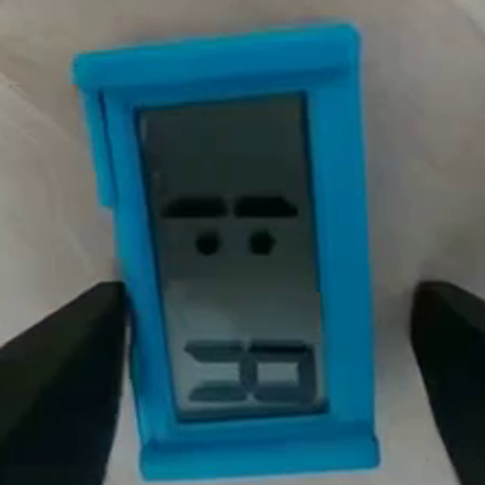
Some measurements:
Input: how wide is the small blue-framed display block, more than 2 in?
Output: no
